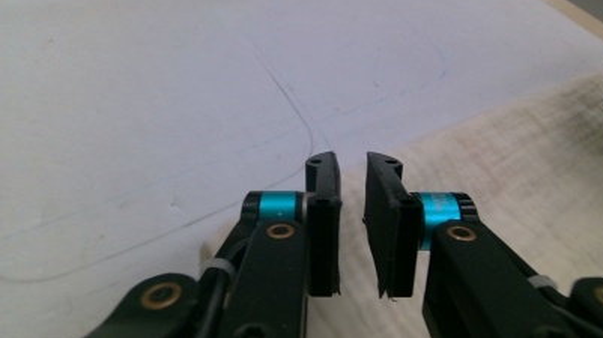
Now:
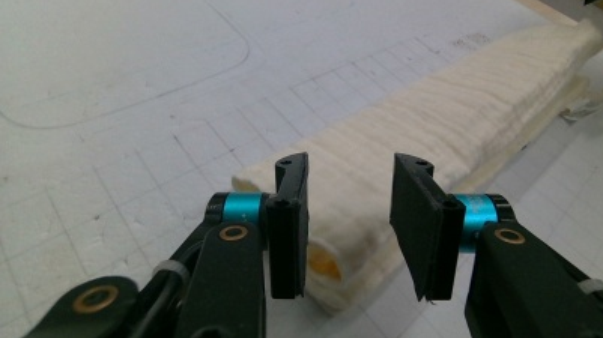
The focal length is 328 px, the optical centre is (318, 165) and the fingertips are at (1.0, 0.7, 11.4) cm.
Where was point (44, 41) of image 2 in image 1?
[56, 124]
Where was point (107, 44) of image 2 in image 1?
[133, 131]
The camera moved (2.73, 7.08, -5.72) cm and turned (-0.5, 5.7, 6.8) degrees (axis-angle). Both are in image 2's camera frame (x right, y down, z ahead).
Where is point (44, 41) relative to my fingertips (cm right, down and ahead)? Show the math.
Match in image 1: (56, 124)
Lens distortion: small
With the camera's turn undone = (56, 124) rotated by (0.5, -5.7, -6.8) degrees = (-6, 153)
Shift in y = 153 − 41 = 112 px
Pixels from centre = 153 − 165 = -12 px
Depth = (focal length × move down − pixels from centre × move ahead) ÷ shift = (328 × 7.08 − (-12) × (-5.72)) ÷ 112 = (2322.24 − 68.64) ÷ 112 = 2253.6 ÷ 112 = 20.1 cm
Right of the camera ≈ -17.0 cm
Down from the camera ≈ -7.7 cm
Offset = (right, down, depth) − fingertips = (-17.0, -7.7, 20.1) − (1.0, 0.7, 11.4) = (-18.0, -8.4, 8.7) cm
Between the fingers? no
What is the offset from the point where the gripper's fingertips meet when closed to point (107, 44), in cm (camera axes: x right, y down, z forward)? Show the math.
Match in image 1: (133, 131)
Lens distortion: small
With the camera's turn undone = (133, 131) rotated by (0.5, -5.7, -6.8) degrees = (84, 151)
Shift in y = 151 − 44 = 107 px
Pixels from centre = 151 − 165 = -14 px
Depth = (focal length × move down − pixels from centre × move ahead) ÷ shift = (328 × 7.08 − (-14) × (-5.72)) ÷ 107 = (2322.24 − 80.08) ÷ 107 = 2242.16 ÷ 107 = 21.0 cm
Right of the camera ≈ -13.8 cm
Down from the camera ≈ -7.8 cm
Offset = (right, down, depth) − fingertips = (-13.8, -7.8, 21.0) − (1.0, 0.7, 11.4) = (-14.8, -8.5, 9.6) cm
Between the fingers? no
